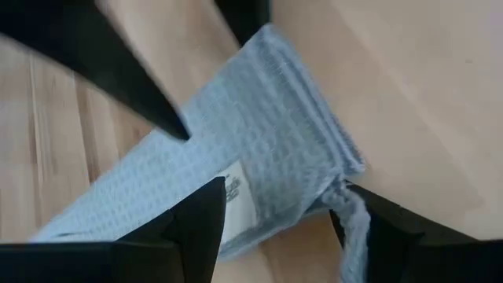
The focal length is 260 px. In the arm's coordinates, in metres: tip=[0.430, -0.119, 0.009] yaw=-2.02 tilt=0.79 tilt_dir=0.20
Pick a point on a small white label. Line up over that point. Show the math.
Small white label: at (240, 209)
Where the gripper would land: (286, 187)
Offset right in the picture ~ -0.025 m
Offset up in the picture ~ -0.010 m
Picture right, in the arm's axes = (cos(yaw), sin(yaw)) = (cos(-2.02), sin(-2.02)) = (-0.434, -0.901)
Picture up, in the arm's axes = (-sin(yaw), cos(yaw)) = (0.901, -0.434)
Move = offset right * picture right + offset up * picture up = -0.025 * (-0.434, -0.901) + (-0.010) * (0.901, -0.434) = (0.002, 0.027) m
New position = tip + move = (0.430, -0.119) + (0.002, 0.027) = (0.432, -0.092) m
Distance to move = sqrt(0.002**2 + 0.027**2) = 0.027 m
Lined up to begin with (within 0.02 m)? 0.027 >= 0.02, so no
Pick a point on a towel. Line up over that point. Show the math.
Towel: at (269, 141)
Where the gripper would land: (286, 187)
Offset right in the picture ~ -0.008 m
Offset up in the picture ~ 0.023 m
Picture right, in the arm's axes = (cos(yaw), sin(yaw)) = (cos(-2.02), sin(-2.02)) = (-0.434, -0.901)
Picture up, in the arm's axes = (-sin(yaw), cos(yaw)) = (0.901, -0.434)
Move = offset right * picture right + offset up * picture up = -0.008 * (-0.434, -0.901) + 0.023 * (0.901, -0.434) = (0.024, -0.003) m
New position = tip + move = (0.430, -0.119) + (0.024, -0.003) = (0.454, -0.122) m
Distance to move = sqrt(0.024**2 + (-0.003)**2) = 0.024 m
Lined up to begin with (within 0.02 m)? 0.024 >= 0.02, so no
